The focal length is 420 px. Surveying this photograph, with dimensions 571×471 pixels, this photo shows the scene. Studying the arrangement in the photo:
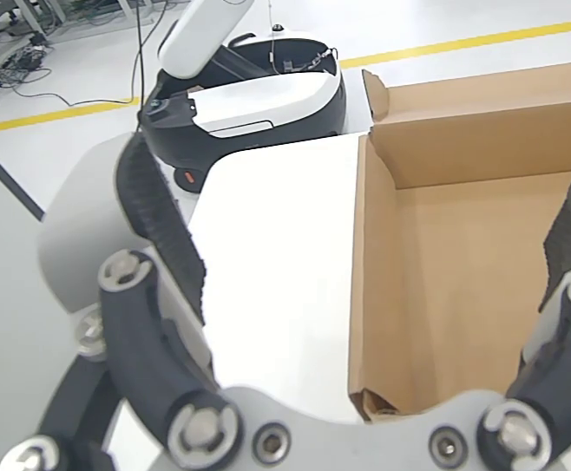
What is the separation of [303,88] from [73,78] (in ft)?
6.942

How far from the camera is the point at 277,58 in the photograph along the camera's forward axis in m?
1.578

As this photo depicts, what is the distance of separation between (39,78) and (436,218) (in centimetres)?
331.9

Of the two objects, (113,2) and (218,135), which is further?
(113,2)

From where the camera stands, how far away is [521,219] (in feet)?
1.023

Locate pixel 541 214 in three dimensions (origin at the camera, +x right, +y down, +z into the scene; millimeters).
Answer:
(205, -13, 308)

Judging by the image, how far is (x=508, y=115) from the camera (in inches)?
12.29

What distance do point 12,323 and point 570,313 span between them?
526 millimetres

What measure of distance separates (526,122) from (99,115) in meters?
2.416

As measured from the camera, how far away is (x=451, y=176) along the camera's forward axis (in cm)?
35.3

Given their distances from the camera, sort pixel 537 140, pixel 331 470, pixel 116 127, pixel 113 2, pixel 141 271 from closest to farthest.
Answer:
1. pixel 331 470
2. pixel 141 271
3. pixel 537 140
4. pixel 116 127
5. pixel 113 2

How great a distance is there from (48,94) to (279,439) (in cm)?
316.8

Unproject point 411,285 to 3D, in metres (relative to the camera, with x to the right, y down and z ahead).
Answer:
(0.093, 0.038, 0.309)

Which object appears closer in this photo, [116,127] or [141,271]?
[141,271]

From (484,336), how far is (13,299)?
465 mm

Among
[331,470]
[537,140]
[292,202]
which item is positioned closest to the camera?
[331,470]

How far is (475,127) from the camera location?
0.324m

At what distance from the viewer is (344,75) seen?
6.242 feet

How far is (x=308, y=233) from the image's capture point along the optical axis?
390mm

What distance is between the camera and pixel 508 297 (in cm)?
27.7

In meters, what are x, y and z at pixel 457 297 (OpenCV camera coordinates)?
(0.121, 0.045, 0.290)

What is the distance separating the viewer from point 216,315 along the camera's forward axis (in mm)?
369
